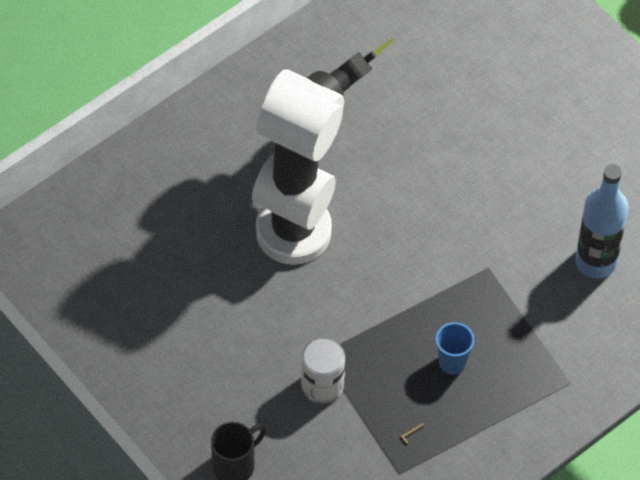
Check whether the can measures more than 0.09 m from side to side. (Y/N)
N.
